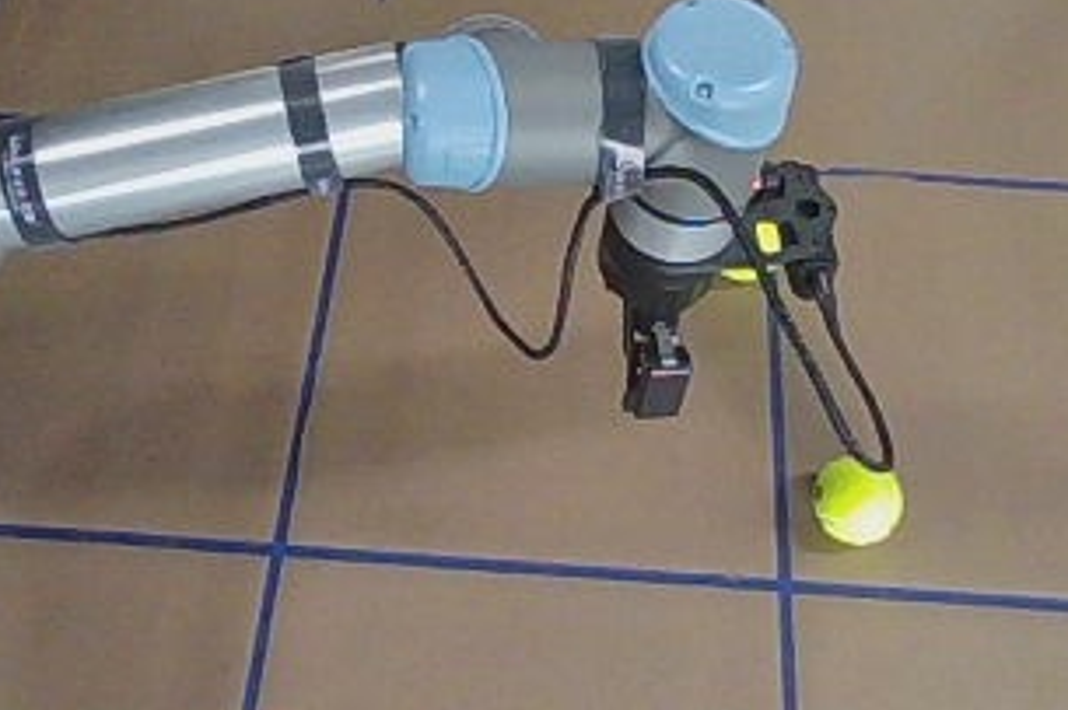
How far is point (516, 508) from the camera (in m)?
1.040
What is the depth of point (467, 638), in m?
0.980
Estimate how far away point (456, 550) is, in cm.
102.0
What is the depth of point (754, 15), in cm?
63.3
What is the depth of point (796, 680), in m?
0.963
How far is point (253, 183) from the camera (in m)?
0.752
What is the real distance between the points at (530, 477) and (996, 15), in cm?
70.4
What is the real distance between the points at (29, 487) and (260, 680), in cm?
25.6
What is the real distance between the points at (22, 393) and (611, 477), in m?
0.502
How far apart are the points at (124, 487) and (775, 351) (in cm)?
55.8
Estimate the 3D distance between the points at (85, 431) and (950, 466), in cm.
71.6
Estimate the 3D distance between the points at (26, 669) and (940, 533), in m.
0.712
